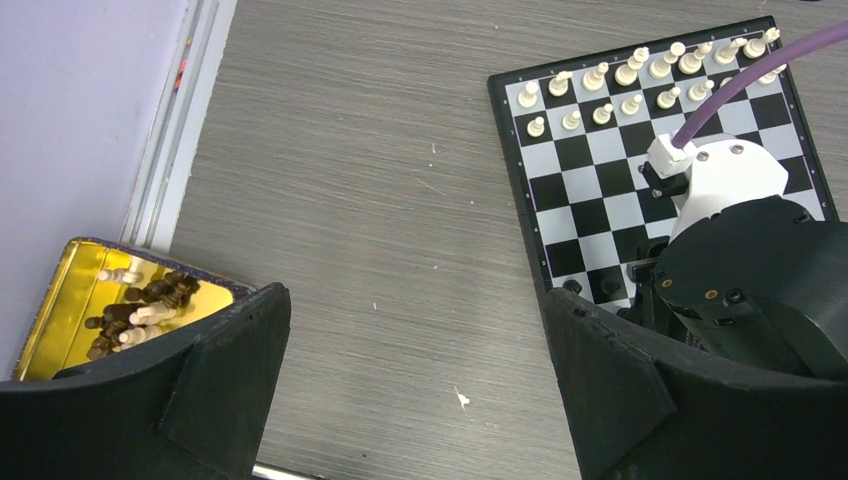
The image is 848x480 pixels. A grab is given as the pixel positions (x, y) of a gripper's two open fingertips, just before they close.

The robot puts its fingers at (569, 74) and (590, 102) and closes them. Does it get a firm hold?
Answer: No

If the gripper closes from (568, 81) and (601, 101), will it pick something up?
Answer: No

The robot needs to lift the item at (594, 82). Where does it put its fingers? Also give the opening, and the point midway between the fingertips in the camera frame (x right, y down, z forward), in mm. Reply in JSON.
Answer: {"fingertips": [[580, 69], [604, 90]], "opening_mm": 31, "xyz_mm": [161, -155, 409]}

